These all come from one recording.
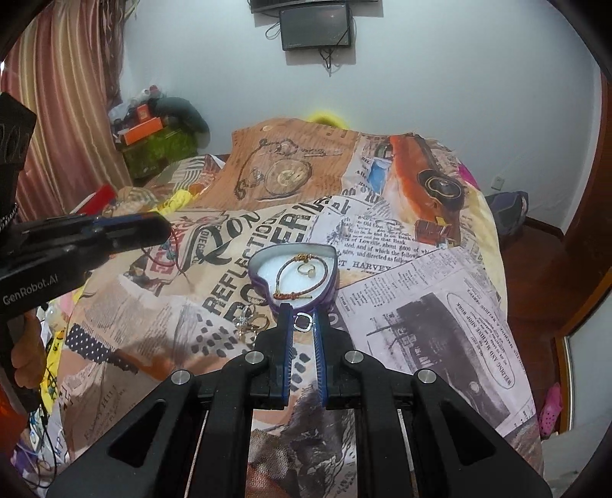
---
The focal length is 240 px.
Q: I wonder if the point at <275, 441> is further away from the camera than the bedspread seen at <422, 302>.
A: No.
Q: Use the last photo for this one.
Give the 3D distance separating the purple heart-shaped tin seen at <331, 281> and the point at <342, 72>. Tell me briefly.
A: roughly 133.5 cm
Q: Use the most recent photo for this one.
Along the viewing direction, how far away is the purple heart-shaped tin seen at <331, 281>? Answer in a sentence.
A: It's roughly 23.8 cm from the lens.
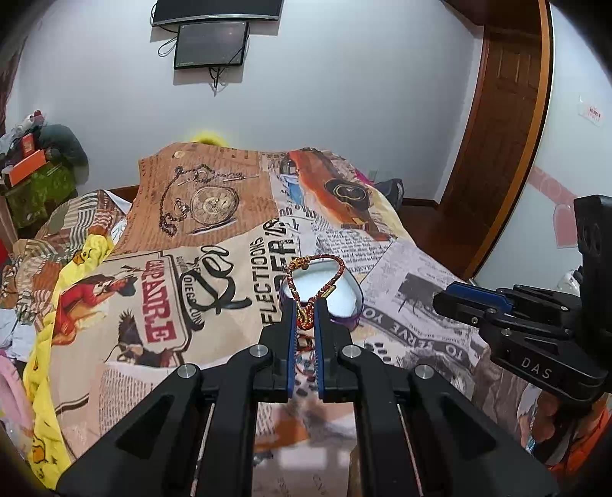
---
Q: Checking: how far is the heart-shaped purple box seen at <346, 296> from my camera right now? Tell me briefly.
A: 28.1 cm from the camera.
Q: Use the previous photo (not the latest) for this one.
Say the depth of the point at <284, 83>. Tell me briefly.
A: Roughly 117.2 cm.
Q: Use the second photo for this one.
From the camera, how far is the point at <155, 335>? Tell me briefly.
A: Somewhere near 21.7 cm.
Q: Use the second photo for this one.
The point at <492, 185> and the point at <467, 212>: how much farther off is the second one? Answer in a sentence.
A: That's about 29.2 cm.
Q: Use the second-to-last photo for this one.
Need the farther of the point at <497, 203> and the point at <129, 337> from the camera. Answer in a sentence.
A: The point at <497, 203> is deeper.
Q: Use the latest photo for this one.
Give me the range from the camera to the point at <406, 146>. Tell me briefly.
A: Approximately 164.8 cm.
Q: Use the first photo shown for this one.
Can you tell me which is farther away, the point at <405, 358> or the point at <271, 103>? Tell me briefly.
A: The point at <271, 103>.
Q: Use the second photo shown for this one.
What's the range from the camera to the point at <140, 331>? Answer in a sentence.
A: It's about 20.9 cm away.
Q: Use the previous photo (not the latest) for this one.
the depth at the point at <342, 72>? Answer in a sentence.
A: The camera is 103.5 cm from the point at <342, 72>.
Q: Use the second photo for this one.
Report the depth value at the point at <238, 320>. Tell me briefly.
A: Somewhere near 24.4 cm.
